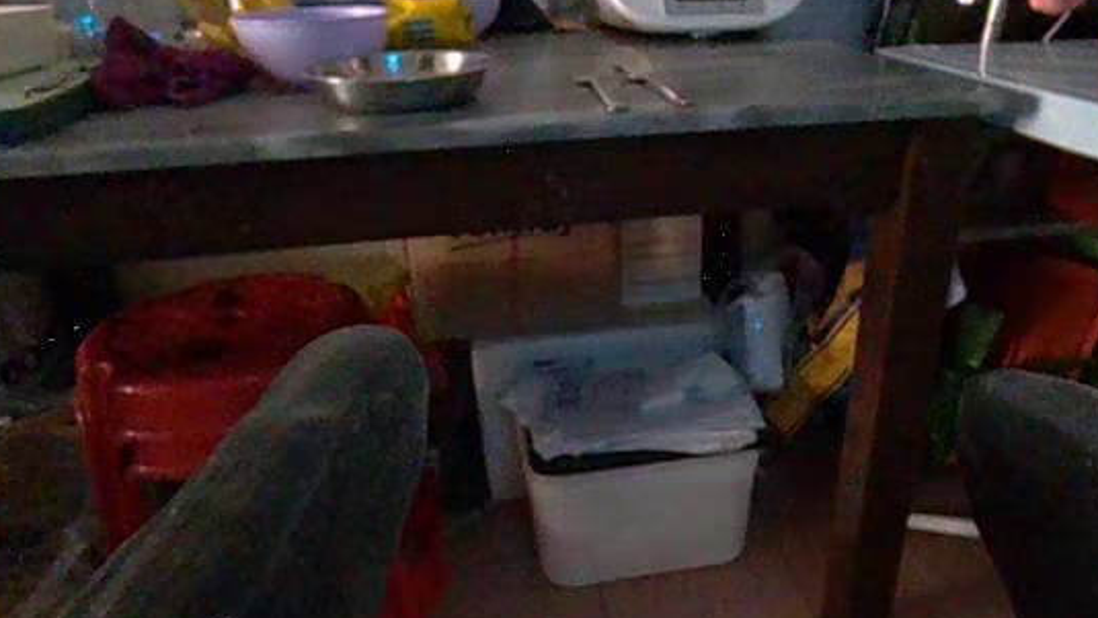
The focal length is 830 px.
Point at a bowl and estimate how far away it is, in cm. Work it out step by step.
Pixel: (288, 42)
Edge pixels: (246, 49), (384, 35)
Size in the image = sqrt((384 - 246)**2 + (49 - 35)**2) = 139 px
Physical size ~ 12.2 cm
Depth = focal length * physical size / size in the image = 830 * 12.2 / 139 = 72.8 cm
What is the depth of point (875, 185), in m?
0.753
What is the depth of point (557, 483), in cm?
107.9
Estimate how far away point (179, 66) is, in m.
0.729
